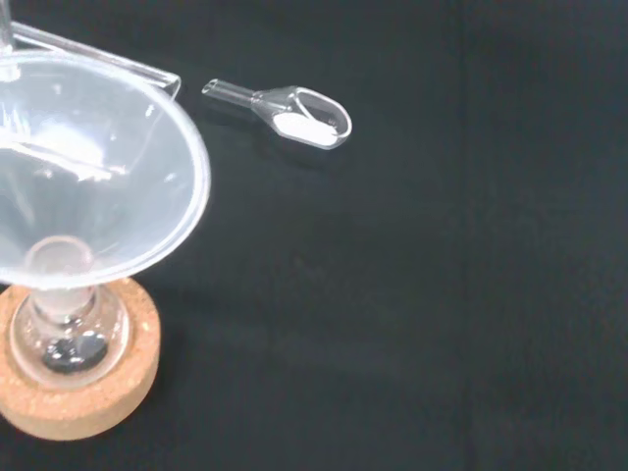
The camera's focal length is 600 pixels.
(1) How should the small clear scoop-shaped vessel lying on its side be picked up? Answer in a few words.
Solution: Gently, without spilling its contents
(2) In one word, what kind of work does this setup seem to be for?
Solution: Chemistry
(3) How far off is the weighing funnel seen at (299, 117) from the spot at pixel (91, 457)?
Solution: 25.4 cm
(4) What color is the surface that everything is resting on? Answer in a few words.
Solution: Black or very dark
